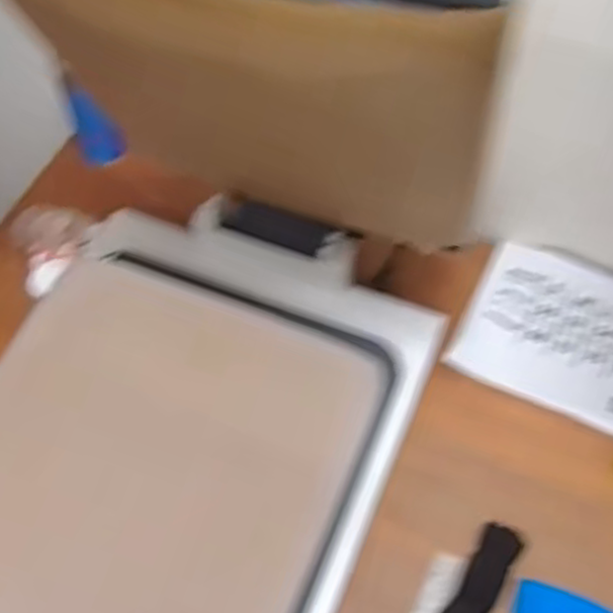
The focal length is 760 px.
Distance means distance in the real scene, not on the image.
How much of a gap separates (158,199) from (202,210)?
0.28 m

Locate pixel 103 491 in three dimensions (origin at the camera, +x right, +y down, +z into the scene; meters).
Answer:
(-0.200, 0.182, 0.724)

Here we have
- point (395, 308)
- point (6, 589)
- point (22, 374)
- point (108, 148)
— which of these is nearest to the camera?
point (6, 589)

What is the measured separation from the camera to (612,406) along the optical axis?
87.9 cm

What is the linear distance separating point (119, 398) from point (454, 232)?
391mm

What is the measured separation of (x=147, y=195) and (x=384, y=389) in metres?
0.54

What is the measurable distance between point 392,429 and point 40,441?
359 millimetres

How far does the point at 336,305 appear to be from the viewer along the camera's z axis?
82.7 centimetres

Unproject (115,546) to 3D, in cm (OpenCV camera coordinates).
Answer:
(-18.3, 23.1, 70.3)

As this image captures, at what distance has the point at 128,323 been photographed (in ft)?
2.52

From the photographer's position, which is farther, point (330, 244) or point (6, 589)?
point (330, 244)

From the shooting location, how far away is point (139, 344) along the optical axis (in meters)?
0.76

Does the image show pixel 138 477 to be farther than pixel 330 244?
No

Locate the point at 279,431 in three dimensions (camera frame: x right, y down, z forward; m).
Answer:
(-0.027, 0.124, 0.734)

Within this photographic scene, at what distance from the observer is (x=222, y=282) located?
82.4 cm

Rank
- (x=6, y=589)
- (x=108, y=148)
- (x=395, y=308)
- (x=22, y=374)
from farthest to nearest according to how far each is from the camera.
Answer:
(x=108, y=148) > (x=395, y=308) > (x=22, y=374) > (x=6, y=589)

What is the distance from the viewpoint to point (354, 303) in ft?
2.74

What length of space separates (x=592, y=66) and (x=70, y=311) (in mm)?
655

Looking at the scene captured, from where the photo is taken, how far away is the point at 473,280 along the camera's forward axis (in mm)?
970

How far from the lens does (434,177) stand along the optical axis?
766mm

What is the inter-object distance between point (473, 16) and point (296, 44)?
0.20 m

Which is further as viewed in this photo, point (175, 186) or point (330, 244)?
point (175, 186)

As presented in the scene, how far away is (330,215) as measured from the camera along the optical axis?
0.81 m
